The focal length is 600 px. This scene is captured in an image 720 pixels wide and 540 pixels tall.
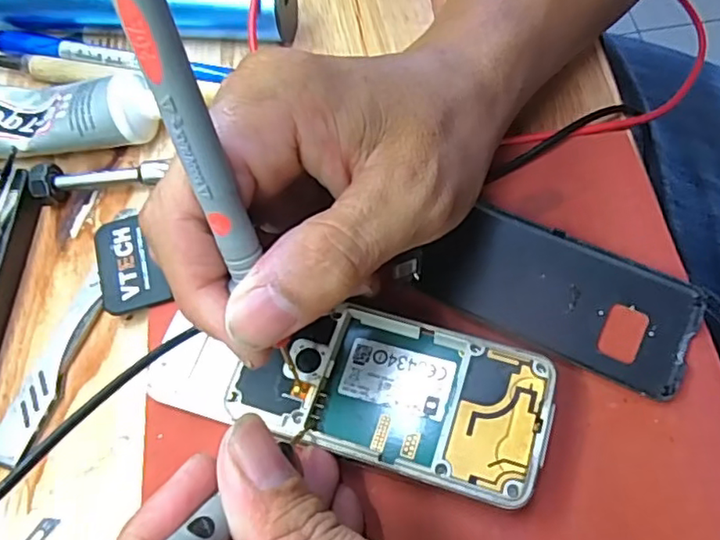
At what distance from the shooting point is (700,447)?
0.600 ft

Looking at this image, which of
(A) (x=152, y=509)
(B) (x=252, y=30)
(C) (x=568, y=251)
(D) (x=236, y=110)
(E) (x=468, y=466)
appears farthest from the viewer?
(B) (x=252, y=30)

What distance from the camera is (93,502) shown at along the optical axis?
20.4 cm

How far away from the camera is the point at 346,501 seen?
0.18 m

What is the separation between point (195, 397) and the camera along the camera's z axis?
0.667 ft

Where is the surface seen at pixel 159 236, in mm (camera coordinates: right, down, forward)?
(-49, -8, 152)

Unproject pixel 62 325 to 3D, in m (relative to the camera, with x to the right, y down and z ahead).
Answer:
(-0.113, 0.021, 0.234)

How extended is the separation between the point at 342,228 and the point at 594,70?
7.01 inches

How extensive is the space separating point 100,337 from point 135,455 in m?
0.05

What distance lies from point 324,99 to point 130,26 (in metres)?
0.05

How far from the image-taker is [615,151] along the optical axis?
243 mm

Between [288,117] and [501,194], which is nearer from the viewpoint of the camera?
[288,117]

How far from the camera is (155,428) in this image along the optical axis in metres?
0.21

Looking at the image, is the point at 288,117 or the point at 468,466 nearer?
the point at 288,117

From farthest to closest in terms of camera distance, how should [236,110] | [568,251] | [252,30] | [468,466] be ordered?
[252,30], [568,251], [468,466], [236,110]

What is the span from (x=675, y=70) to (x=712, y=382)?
1.146 ft

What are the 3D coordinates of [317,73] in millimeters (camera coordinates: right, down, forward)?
(-11, -50, 155)

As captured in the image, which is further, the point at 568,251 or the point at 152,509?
the point at 568,251

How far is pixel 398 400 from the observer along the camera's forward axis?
191 mm

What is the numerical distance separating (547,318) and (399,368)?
0.186 feet

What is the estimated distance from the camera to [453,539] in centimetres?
17.9

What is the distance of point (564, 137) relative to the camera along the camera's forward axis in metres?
0.24

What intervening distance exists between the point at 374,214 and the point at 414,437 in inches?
2.94
